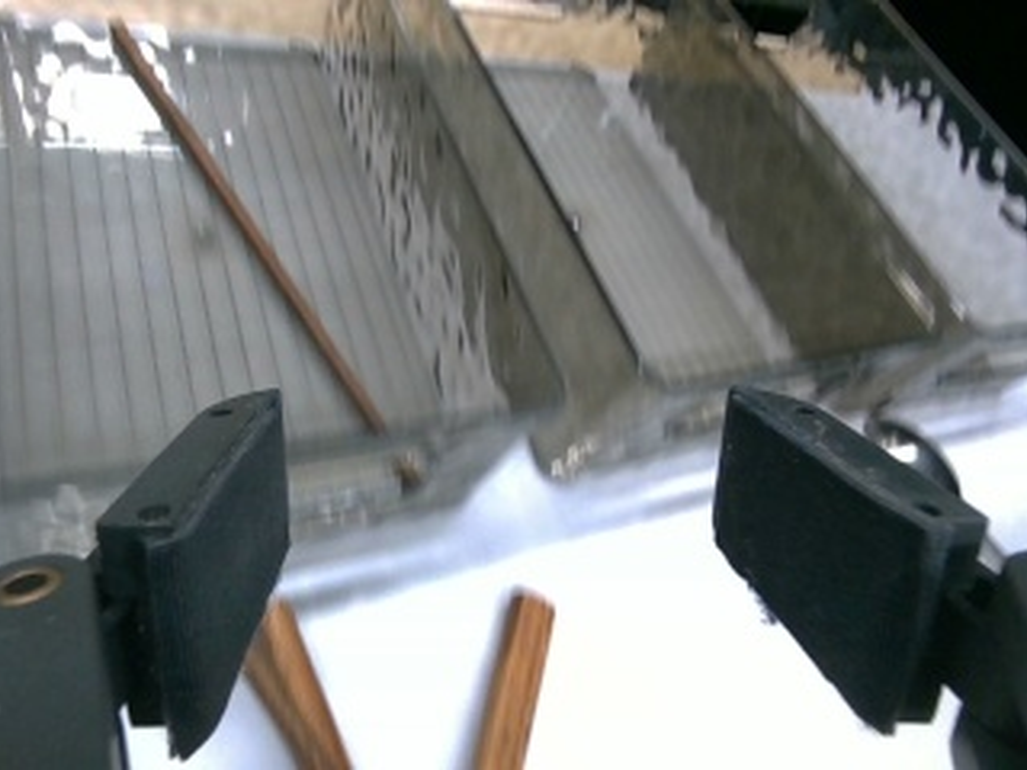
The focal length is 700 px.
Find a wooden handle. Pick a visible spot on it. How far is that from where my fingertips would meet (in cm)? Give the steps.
Where the fingertips would meet: at (508, 431), depth ≈ 11.4 cm
Wooden handle: at (280, 672), depth ≈ 19.5 cm
Forward = object depth - fingertip depth = 19.5 - 11.4 = 8.1 cm
Right of the fingertips ≈ -5.7 cm
Down from the fingertips ≈ 7.3 cm
Total distance = √(forward² + right² + down²) = √(8.1² + (-5.7)² + 7.3²) = 12.3 cm
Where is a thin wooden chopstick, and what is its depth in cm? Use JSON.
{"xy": [190, 142], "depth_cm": 29.5}
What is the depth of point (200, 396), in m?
0.242
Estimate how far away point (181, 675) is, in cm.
6.7
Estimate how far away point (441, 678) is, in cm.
22.1
